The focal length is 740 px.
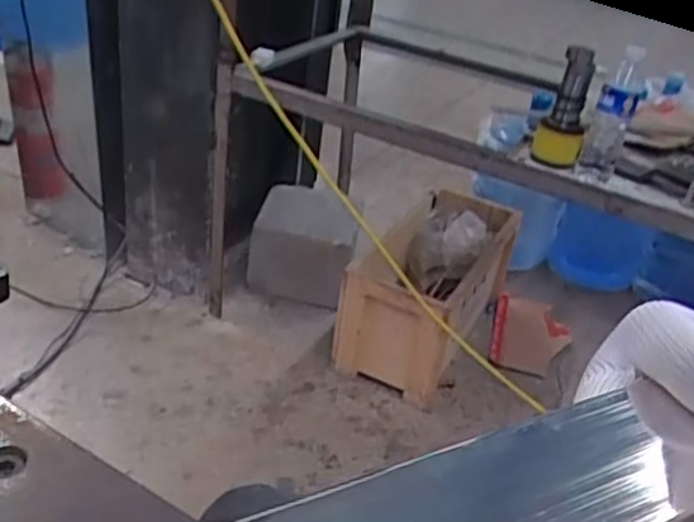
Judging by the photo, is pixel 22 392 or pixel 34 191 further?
pixel 34 191

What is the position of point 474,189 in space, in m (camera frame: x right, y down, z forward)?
(0.377, -0.212, 2.177)

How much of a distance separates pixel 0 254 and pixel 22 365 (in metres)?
0.610

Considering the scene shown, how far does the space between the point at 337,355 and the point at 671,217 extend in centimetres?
80.3

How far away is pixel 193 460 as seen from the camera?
1439 mm

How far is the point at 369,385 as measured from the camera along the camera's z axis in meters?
1.709

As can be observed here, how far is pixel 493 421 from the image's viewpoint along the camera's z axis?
173.4 centimetres

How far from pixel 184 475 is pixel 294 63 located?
3.986ft

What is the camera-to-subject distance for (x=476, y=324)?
6.654 feet

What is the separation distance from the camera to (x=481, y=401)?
5.766ft

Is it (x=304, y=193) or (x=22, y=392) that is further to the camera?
(x=304, y=193)

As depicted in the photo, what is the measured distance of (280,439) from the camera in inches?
60.83

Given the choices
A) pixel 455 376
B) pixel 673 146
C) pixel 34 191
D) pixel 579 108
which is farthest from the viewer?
pixel 34 191

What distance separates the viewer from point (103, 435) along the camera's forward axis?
1.521 meters

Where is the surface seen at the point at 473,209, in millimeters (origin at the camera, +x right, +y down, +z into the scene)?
(359, -146, 2093)

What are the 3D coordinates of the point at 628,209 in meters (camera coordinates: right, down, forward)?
(0.498, -0.091, 1.299)

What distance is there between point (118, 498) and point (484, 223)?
6.147 feet

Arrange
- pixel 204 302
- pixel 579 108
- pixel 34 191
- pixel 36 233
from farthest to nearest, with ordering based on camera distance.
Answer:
pixel 34 191
pixel 36 233
pixel 204 302
pixel 579 108

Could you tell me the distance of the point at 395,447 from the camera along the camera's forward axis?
159.5cm

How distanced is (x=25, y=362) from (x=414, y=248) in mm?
1013

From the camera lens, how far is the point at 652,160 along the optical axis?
1.450 meters

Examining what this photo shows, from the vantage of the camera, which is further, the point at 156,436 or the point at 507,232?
the point at 507,232

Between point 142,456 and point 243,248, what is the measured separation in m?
0.949
